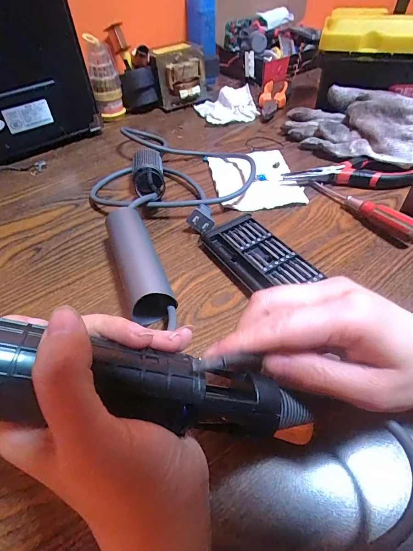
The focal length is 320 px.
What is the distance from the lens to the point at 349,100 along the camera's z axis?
1.553 feet

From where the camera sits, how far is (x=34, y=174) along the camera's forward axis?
0.44 meters

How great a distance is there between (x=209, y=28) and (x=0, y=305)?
1.970ft

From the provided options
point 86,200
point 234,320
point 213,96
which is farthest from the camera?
point 213,96

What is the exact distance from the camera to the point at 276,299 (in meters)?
0.17

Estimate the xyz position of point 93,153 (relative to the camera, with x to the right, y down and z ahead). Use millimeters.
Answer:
(-168, -182, 480)

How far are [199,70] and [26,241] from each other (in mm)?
414

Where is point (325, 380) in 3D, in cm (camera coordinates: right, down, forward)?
(5.6, 5.0, 15.3)

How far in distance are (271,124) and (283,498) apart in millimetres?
508

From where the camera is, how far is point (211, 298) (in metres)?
0.30

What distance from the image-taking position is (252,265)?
0.31m

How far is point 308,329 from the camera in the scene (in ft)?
0.49

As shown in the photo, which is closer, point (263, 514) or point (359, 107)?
point (263, 514)

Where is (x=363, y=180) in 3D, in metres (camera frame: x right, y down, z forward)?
(0.194, -0.118, 0.399)

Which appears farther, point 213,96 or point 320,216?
point 213,96

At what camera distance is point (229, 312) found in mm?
287

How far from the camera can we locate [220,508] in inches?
7.46

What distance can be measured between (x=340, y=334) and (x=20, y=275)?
303 millimetres

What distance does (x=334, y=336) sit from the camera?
0.15 meters

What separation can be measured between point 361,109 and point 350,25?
0.347 feet

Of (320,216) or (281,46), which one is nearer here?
(320,216)

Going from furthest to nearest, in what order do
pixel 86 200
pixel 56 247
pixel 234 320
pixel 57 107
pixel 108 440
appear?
pixel 57 107
pixel 86 200
pixel 56 247
pixel 234 320
pixel 108 440

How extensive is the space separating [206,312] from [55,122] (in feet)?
1.22
